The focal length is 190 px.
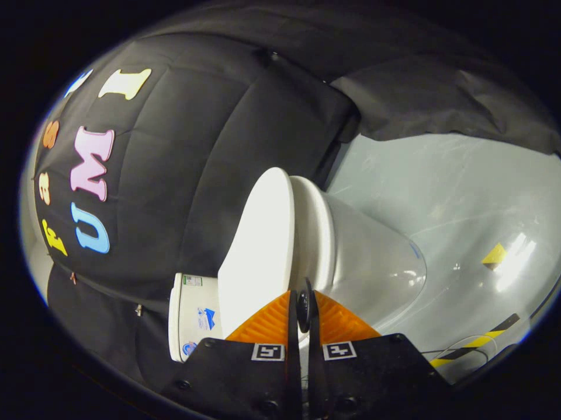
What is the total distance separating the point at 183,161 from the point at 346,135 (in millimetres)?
819

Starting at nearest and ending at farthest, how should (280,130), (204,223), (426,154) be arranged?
(426,154) < (280,130) < (204,223)

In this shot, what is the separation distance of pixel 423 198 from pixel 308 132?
2.093 ft

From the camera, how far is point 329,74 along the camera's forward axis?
1.959ft

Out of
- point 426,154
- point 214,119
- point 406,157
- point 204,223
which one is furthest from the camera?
point 204,223

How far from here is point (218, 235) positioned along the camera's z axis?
953 mm

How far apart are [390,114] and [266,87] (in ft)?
1.774

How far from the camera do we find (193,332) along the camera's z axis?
35.4 cm

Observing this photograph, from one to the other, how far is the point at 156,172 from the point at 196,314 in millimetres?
660

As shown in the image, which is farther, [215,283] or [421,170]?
[215,283]

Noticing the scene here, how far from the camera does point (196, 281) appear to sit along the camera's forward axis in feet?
1.771

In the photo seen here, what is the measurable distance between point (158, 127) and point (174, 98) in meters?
0.151

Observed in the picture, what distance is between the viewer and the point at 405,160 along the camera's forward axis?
496 millimetres

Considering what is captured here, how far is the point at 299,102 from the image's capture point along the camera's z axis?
731 millimetres

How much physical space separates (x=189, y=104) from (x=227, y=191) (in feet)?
1.624

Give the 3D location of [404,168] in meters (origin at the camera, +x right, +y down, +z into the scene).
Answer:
(0.388, -0.155, 0.491)

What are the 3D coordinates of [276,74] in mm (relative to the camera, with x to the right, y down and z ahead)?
(-45, -693, 618)

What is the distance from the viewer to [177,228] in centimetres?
84.5

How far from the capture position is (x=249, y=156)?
31.41 inches

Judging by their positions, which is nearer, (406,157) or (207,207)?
(406,157)

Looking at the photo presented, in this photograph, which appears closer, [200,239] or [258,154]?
[258,154]

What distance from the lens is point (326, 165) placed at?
96.3 centimetres

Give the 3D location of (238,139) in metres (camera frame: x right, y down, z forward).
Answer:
(-0.188, -0.344, 0.740)
